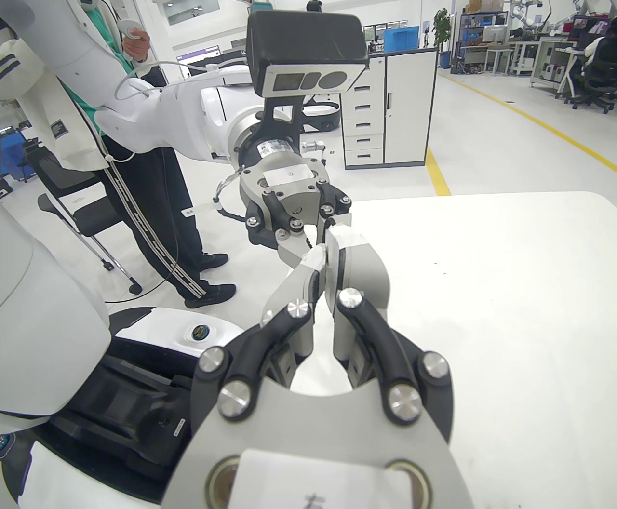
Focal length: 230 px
Give me the range from the camera to the white drawer cabinet at pixel (386,110). -> That's 199.3 centimeters.
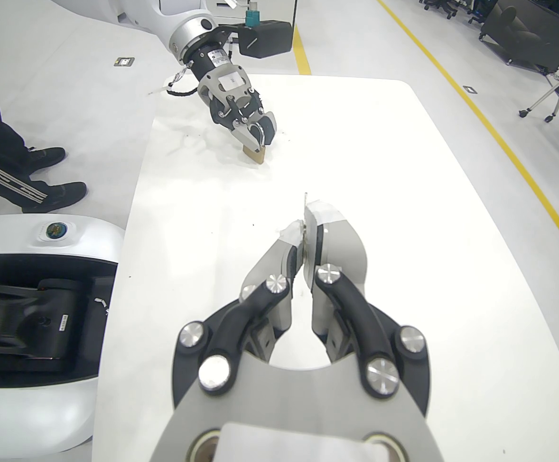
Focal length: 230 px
Give me the range from the camera to the table at pixel (402,179). -> That's 39.1 centimeters.
